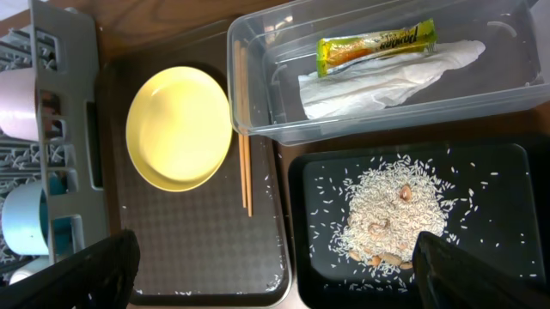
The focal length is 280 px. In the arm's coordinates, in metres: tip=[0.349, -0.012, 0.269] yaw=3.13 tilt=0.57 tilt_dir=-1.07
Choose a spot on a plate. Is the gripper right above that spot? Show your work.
Plate: at (178, 124)
Where the gripper would land: (338, 193)
Error right in the image ≈ -0.240 m
Error up in the image ≈ 0.100 m
Image right, in the arm's axes = (cos(yaw), sin(yaw)) = (cos(3.13), sin(3.13)) = (-1.000, 0.012)
Image up, in the arm's axes = (-sin(yaw), cos(yaw)) = (-0.012, -1.000)
Move = error right × image right + error up × image up = -0.240 × (-1.000, 0.012) + 0.100 × (-0.012, -1.000) = (0.239, -0.103) m
New position = tip + move = (0.349, -0.012) + (0.239, -0.103) = (0.588, -0.115) m
Distance to move = √(0.239² + (-0.103)²) = 0.260 m
Lined up (within 0.02 m)? 0.260 ≥ 0.02, so no
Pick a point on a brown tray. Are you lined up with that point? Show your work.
Brown tray: at (215, 263)
Where the gripper would land: (338, 193)
Error right in the image ≈ -0.176 m
Error up in the image ≈ -0.106 m
Image right, in the arm's axes = (cos(yaw), sin(yaw)) = (cos(3.13), sin(3.13)) = (-1.000, 0.012)
Image up, in the arm's axes = (-sin(yaw), cos(yaw)) = (-0.012, -1.000)
Move = error right × image right + error up × image up = -0.176 × (-1.000, 0.012) + (-0.106) × (-0.012, -1.000) = (0.177, 0.104) m
New position = tip + move = (0.349, -0.012) + (0.177, 0.104) = (0.526, 0.092) m
Distance to move = √(0.177² + 0.104²) = 0.205 m
Lined up (within 0.02 m)? 0.205 ≥ 0.02, so no
